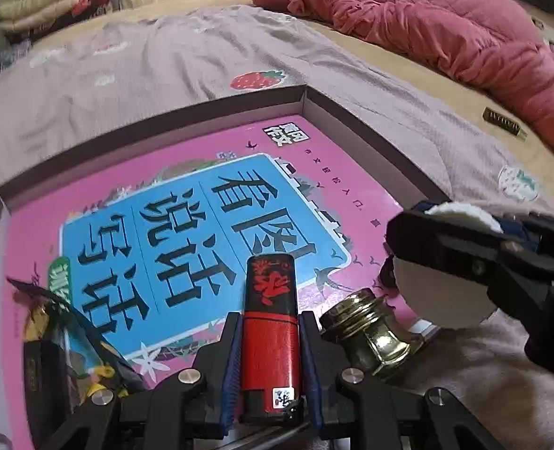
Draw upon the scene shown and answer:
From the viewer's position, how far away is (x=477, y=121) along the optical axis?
368mm

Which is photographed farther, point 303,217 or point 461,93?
point 461,93

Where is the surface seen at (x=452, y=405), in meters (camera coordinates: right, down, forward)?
(0.049, 0.049, 0.058)

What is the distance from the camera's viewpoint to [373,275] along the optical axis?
15.4 cm

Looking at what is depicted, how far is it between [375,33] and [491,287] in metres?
0.735

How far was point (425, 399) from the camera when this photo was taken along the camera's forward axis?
0.063 metres

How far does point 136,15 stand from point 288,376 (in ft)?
4.297

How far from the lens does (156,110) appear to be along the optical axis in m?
0.276

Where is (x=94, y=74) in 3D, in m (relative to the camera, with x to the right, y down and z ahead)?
(-0.295, -0.254, 0.357)

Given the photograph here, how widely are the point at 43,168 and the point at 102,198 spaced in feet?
0.223

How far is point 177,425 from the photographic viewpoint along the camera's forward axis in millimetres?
55

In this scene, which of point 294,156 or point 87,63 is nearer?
point 294,156

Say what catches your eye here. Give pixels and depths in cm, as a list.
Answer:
- tray [370, 139]: 20.7 cm
- book [191, 219]: 17.4 cm
- bed [134, 59]: 38.9 cm

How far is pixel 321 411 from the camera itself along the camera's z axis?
2.59 inches

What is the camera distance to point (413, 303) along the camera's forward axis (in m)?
0.108

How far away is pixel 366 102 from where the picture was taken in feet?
1.034

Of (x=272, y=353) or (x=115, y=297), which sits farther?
(x=115, y=297)

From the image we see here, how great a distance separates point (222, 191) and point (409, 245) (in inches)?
5.14
